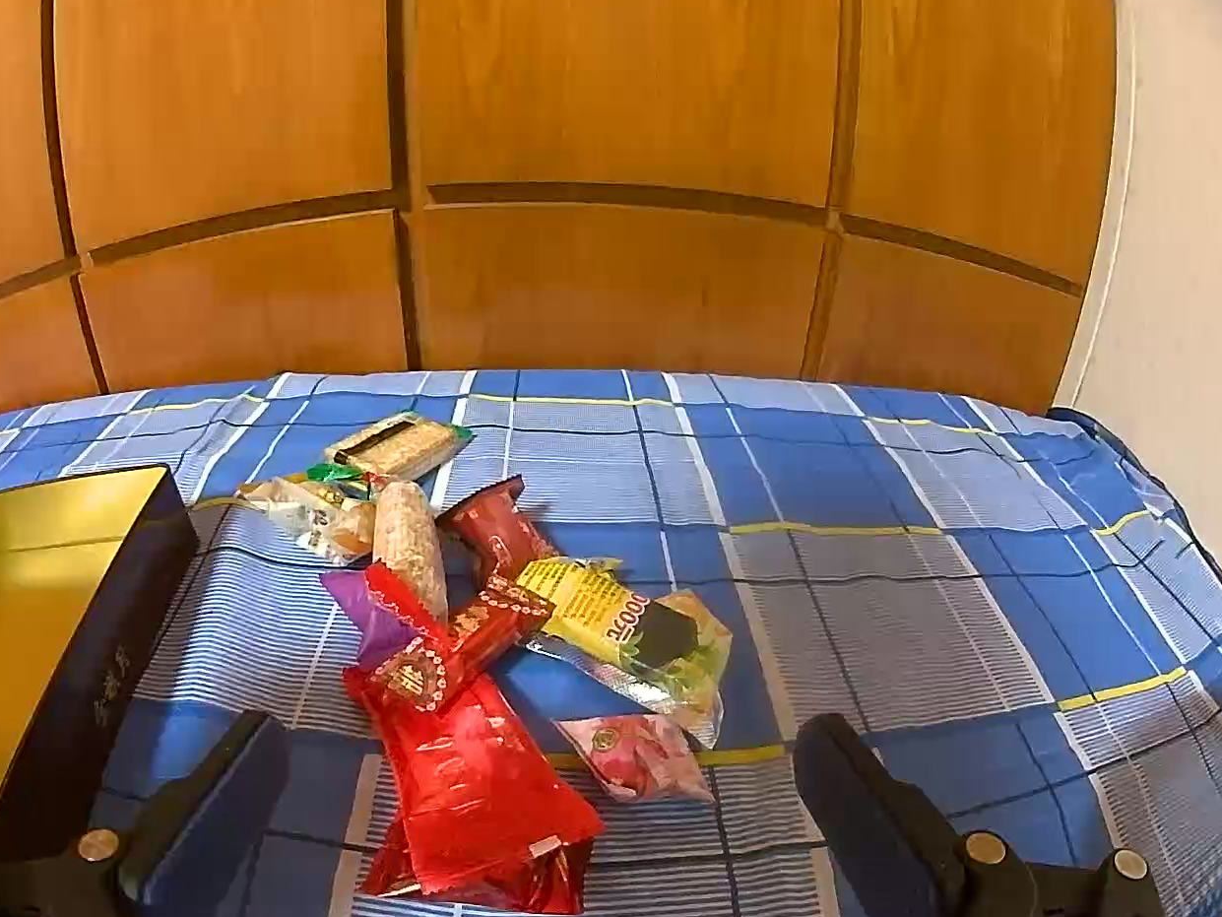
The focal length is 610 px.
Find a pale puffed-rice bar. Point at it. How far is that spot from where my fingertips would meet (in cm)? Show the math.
Where the fingertips would meet: at (544, 705), depth ≈ 12.9 cm
Pale puffed-rice bar: at (410, 550), depth ≈ 24.6 cm
Forward = object depth − fingertip depth = 24.6 − 12.9 = 11.7 cm
Right of the fingertips ≈ -5.4 cm
Down from the fingertips ≈ -3.2 cm
Distance = √(forward² + right² + down²) = √(11.7² + (-5.4)² + (-3.2)²) = 13.3 cm
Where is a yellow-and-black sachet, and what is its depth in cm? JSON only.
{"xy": [624, 628], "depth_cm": 25.4}
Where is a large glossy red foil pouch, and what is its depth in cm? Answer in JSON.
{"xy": [477, 796], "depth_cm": 18.9}
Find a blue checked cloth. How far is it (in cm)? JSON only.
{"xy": [890, 599], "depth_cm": 30.3}
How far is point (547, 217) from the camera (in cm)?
47.0
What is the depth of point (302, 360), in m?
0.547
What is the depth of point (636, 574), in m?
0.320
